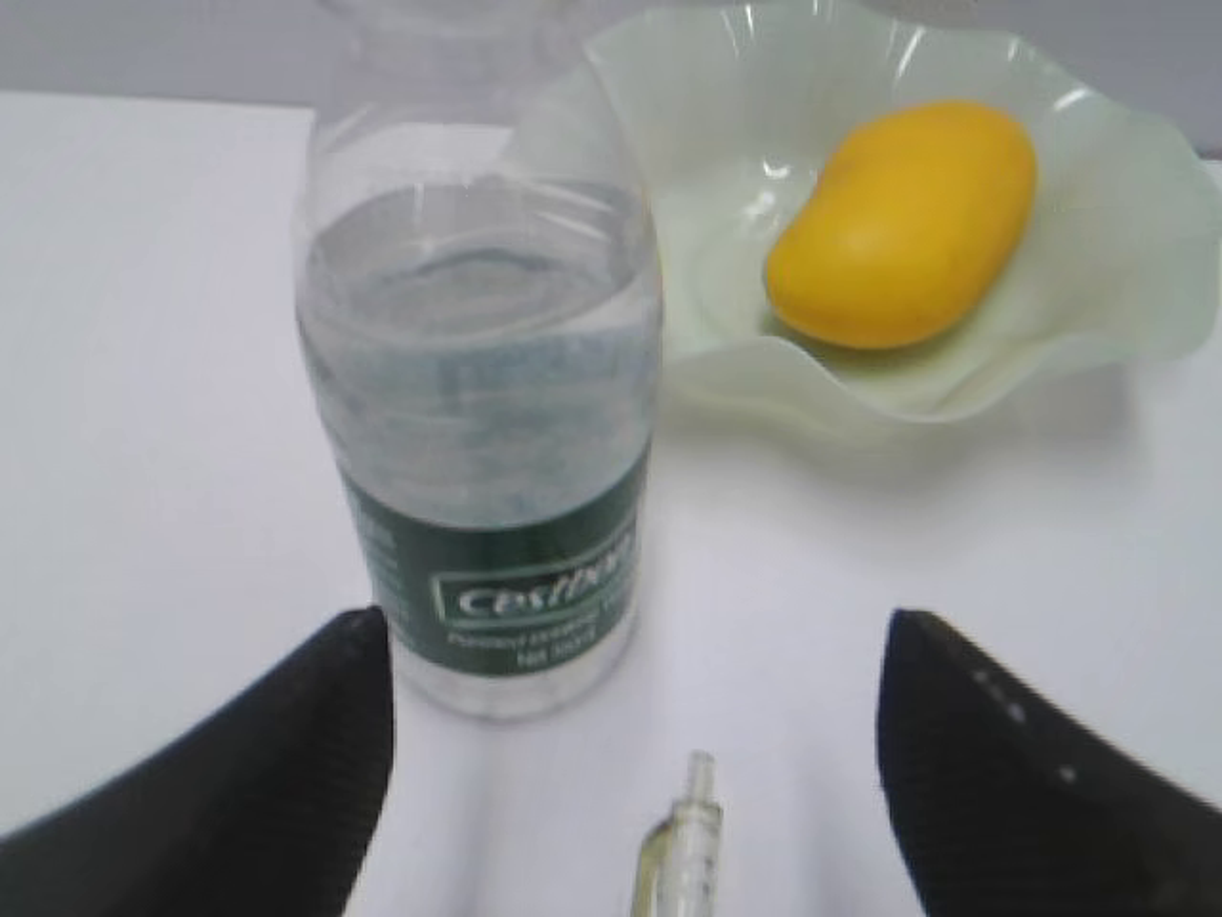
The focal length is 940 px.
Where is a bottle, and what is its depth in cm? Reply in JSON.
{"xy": [476, 421], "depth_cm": 13.7}
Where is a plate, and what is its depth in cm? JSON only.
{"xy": [1129, 266], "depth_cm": 27.6}
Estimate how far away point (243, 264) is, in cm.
31.4
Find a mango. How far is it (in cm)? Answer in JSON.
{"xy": [900, 226], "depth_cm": 26.5}
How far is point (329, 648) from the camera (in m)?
0.104
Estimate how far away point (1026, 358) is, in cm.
22.3
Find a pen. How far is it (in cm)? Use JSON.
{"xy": [673, 862], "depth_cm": 18.4}
